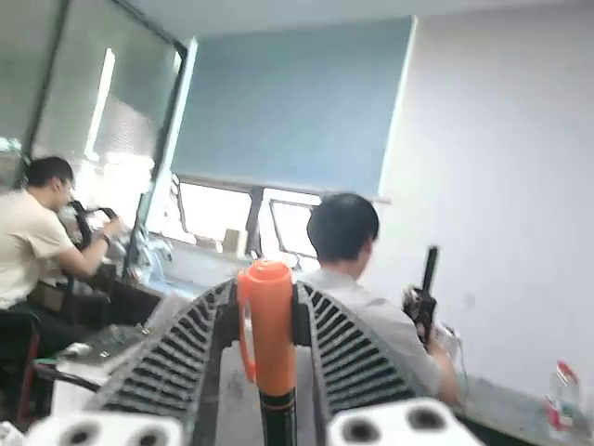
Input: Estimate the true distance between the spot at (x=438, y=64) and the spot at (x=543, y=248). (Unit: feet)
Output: Just about 3.4ft.
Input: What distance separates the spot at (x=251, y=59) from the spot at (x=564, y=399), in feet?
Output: 8.4ft or so.
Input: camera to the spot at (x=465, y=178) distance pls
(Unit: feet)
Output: Looks like 6.3ft.
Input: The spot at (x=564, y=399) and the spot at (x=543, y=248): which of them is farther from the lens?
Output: Farther: the spot at (x=543, y=248)
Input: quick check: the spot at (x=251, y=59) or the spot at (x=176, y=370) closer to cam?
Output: It looks like the spot at (x=176, y=370) is nearer.
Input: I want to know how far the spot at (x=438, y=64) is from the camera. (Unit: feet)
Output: I'd estimate 7.0ft.
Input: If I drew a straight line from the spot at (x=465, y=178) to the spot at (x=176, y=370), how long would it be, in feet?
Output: The distance is about 6.6ft.
